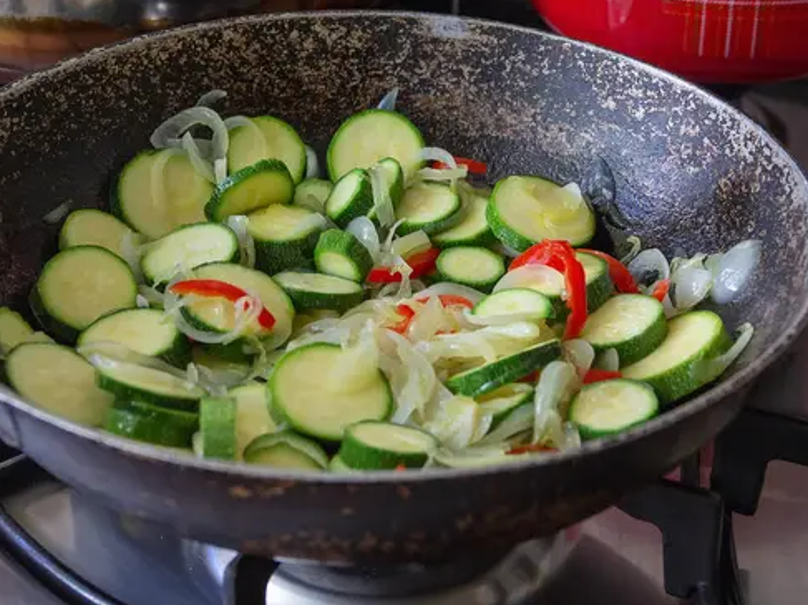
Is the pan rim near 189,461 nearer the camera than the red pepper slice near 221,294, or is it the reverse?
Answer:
Between the pan rim near 189,461 and the red pepper slice near 221,294, the one that comes first in depth is the pan rim.
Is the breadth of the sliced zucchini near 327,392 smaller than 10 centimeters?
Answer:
yes
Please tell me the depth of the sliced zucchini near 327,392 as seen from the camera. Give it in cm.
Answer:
The sliced zucchini near 327,392 has a depth from the camera of 65.8 centimeters.
